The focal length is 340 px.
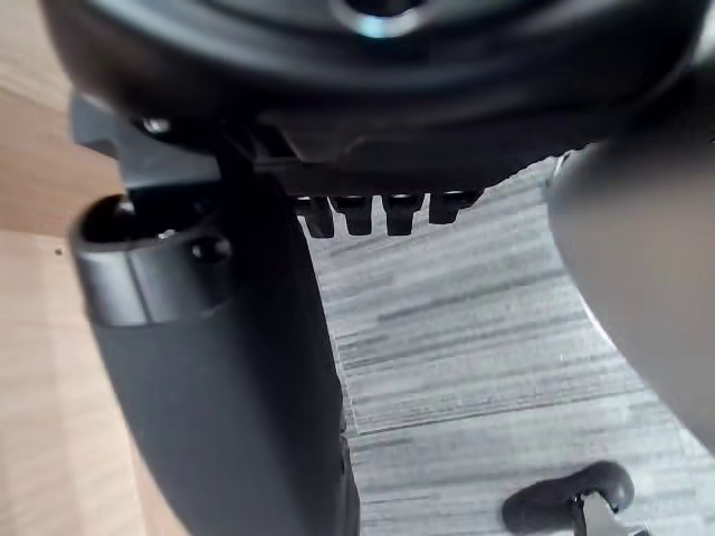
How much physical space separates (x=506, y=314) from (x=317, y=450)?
521mm

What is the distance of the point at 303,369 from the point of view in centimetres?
6.3

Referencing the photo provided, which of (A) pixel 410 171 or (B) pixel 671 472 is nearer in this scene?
(A) pixel 410 171

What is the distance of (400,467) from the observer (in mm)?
569

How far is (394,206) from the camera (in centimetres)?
10.5

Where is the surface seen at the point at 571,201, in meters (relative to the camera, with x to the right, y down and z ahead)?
(0.062, -0.021, 0.102)

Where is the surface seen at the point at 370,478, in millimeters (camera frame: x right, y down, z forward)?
(9, 355, 583)

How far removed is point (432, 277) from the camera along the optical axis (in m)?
0.572

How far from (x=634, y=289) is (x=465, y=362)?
20.19 inches

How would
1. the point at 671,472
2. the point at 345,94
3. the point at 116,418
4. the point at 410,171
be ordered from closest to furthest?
the point at 345,94, the point at 410,171, the point at 671,472, the point at 116,418

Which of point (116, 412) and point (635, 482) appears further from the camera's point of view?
point (116, 412)

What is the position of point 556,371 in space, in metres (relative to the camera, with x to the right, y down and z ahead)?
(0.286, 0.149, 0.507)

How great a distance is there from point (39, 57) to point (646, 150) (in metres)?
0.479

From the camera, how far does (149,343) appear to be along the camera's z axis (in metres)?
0.046

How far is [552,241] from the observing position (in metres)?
0.520

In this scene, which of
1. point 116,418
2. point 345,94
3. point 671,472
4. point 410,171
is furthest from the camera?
point 116,418

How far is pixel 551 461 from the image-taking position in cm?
50.2

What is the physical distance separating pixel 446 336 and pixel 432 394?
0.323 feet

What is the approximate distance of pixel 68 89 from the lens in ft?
1.177

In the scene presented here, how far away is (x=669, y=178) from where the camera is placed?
0.075 m

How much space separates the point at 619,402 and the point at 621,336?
535 millimetres

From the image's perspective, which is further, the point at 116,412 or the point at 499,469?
the point at 116,412

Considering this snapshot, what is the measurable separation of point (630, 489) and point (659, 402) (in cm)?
12.9
